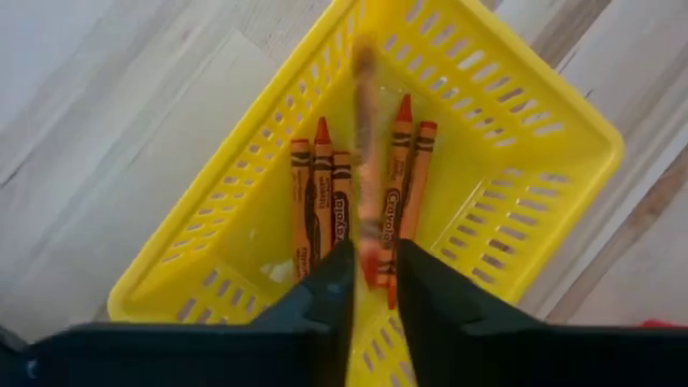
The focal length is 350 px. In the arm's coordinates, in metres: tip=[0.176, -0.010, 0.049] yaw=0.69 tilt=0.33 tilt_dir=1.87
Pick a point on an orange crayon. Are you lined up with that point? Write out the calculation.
Orange crayon: pixel (324, 145)
Spot straight below the gripper: (352, 231)
Offset right in the image: about -0.014 m
Offset up in the image: about 0.040 m
Image right, in the arm's axes = (cos(yaw), sin(yaw)) = (cos(0.69), sin(0.69)) = (0.771, 0.637)
Image up, in the arm's axes = (-sin(yaw), cos(yaw)) = (-0.637, 0.771)
Move = offset right * image right + offset up * image up = -0.014 * (0.771, 0.637) + 0.040 * (-0.637, 0.771) = (-0.036, 0.022) m
Goal = tip + move = (0.176, -0.010) + (-0.036, 0.022) = (0.140, 0.012) m
Distance to move = sqrt((-0.036)^2 + 0.022^2) = 0.042 m
Lined up (within 0.02 m)? 0.042 >= 0.02, so no
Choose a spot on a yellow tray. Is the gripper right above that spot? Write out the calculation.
Yellow tray: pixel (529, 148)
Spot straight below the gripper: (352, 231)
Offset right in the image: about 0.074 m
Offset up in the image: about 0.038 m
Image right, in the arm's axes = (cos(yaw), sin(yaw)) = (cos(0.69), sin(0.69)) = (0.771, 0.637)
Image up, in the arm's axes = (-sin(yaw), cos(yaw)) = (-0.637, 0.771)
Move = offset right * image right + offset up * image up = 0.074 * (0.771, 0.637) + 0.038 * (-0.637, 0.771) = (0.033, 0.076) m
Goal = tip + move = (0.176, -0.010) + (0.033, 0.076) = (0.209, 0.066) m
Distance to move = sqrt(0.033^2 + 0.076^2) = 0.083 m
Lined up (within 0.02 m)? 0.083 >= 0.02, so no
